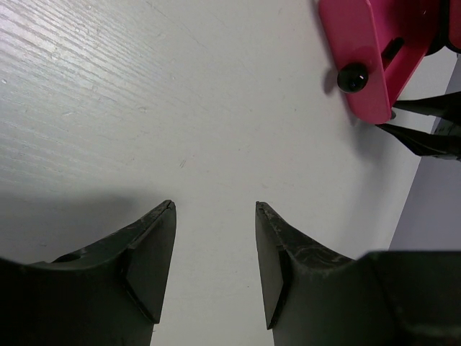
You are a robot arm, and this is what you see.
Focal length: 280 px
- The distance from the gripper fingertips to the black knob at pixel <353, 76> is what (cm)? Return JSON.
- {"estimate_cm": 22.5}
